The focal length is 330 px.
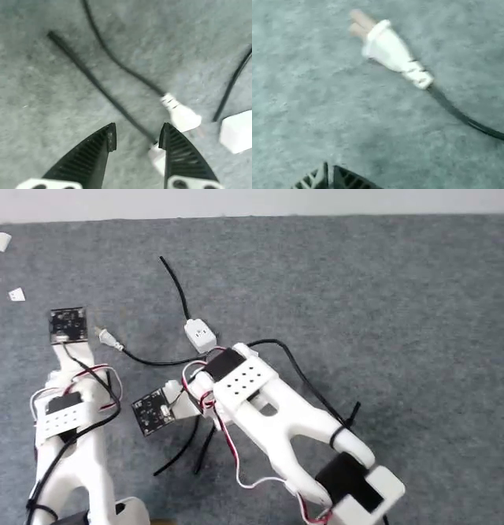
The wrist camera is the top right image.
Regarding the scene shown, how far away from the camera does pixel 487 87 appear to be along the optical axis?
165 mm

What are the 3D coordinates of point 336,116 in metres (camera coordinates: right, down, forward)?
(-0.021, 0.011, 0.162)

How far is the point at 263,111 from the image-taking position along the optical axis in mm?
164

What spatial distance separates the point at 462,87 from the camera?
0.166 m

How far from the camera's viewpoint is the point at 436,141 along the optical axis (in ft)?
0.516

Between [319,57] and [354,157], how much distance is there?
5.6cm

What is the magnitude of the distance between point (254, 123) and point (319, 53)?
0.050 m

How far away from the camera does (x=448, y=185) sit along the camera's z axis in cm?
15.1

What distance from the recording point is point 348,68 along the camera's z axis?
6.68 inches

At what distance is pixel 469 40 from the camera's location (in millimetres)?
173

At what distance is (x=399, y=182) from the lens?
15.2 centimetres

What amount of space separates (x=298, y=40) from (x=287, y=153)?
61 mm

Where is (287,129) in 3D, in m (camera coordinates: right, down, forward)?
(-0.045, 0.017, 0.161)

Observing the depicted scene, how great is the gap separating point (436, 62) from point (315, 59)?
0.063 m

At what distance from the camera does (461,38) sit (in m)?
0.173

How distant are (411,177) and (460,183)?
0.074 ft

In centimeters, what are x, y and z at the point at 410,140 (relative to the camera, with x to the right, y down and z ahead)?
(1.6, 2.2, 15.8)

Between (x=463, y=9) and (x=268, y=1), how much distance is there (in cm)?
10.6
